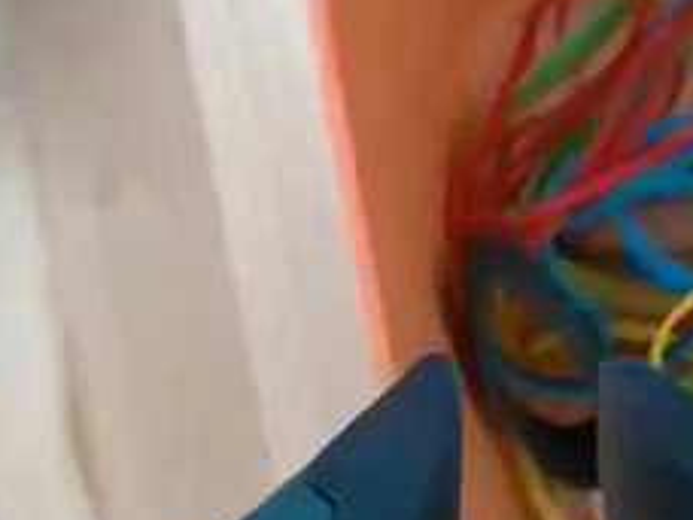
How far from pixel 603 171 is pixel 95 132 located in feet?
0.420

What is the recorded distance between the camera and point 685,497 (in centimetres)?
7.9

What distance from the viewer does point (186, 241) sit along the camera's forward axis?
248 mm

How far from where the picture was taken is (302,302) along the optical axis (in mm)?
241

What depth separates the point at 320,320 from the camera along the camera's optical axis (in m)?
0.240

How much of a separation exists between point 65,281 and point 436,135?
4.17 inches

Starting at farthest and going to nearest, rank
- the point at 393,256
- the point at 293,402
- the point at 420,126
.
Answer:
the point at 293,402 → the point at 420,126 → the point at 393,256

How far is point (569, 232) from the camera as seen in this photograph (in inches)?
7.95

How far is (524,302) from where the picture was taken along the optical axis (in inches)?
8.09

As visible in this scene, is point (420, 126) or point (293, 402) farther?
point (293, 402)

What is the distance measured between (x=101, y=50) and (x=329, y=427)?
4.36 inches

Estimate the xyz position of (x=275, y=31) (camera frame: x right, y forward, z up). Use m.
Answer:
(-0.017, 0.243, 0.056)

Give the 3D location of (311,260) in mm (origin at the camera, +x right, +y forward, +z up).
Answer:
(-8, 240, 0)

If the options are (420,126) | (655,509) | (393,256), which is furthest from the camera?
(420,126)

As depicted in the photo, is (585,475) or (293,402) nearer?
(585,475)

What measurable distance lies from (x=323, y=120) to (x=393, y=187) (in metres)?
0.069

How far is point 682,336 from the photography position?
197mm

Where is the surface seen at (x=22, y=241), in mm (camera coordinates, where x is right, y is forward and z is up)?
(-82, 258, 5)

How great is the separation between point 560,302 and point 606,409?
92mm

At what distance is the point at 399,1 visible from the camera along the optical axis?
0.180 m

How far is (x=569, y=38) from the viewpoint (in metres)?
0.220

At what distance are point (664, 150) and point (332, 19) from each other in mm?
83

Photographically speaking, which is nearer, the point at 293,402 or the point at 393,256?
the point at 393,256
